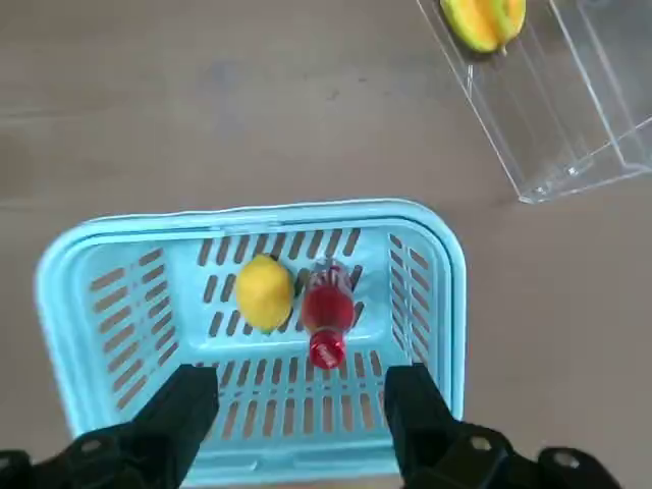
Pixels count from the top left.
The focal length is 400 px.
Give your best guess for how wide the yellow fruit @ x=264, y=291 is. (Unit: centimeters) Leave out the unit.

7.6

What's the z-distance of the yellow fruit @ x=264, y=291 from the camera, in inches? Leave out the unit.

16.7

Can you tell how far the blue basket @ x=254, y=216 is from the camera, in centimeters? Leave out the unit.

28.0

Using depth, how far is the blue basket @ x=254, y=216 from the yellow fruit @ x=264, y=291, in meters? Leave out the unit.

0.160

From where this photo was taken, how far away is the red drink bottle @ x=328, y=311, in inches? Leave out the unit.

13.6

